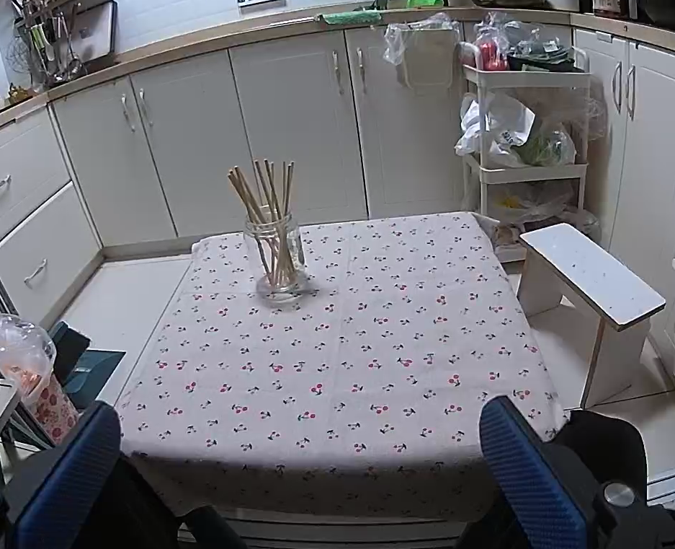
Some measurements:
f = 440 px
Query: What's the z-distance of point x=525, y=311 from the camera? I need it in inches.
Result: The camera is 46.4 in from point x=525, y=311.
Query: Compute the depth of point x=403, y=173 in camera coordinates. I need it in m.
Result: Somewhere near 1.491 m.
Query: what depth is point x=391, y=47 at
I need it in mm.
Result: About 1201 mm from the camera.
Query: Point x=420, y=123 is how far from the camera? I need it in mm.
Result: Approximately 1370 mm.
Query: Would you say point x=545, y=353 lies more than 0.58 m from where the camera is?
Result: yes
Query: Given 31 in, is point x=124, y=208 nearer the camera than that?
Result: no
